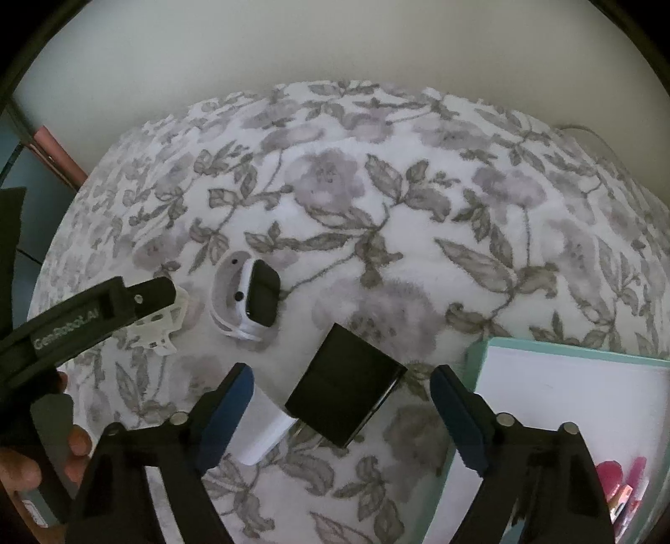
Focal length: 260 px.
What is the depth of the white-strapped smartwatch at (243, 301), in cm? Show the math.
Physical size ~ 4.7 cm
Edge pixels: (236, 337), (253, 257)
Size in pixels = sqrt((253 - 236)**2 + (337 - 257)**2) = 82 px
Distance from the camera = focal length * physical size / size in pixels = 260 * 4.7 / 82 = 14.9 cm
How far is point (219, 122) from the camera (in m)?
0.27
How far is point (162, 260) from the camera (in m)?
0.20
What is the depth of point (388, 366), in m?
0.11
